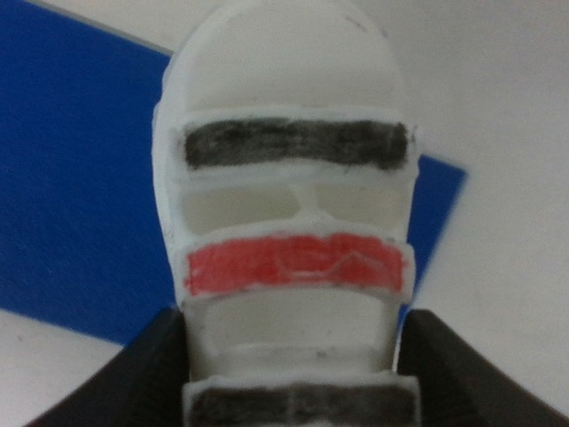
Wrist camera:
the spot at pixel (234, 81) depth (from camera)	4 in.
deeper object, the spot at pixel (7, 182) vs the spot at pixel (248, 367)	The spot at pixel (7, 182).
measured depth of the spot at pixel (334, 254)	4 in.
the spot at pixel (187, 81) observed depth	4 in.
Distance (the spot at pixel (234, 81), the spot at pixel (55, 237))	5 in.
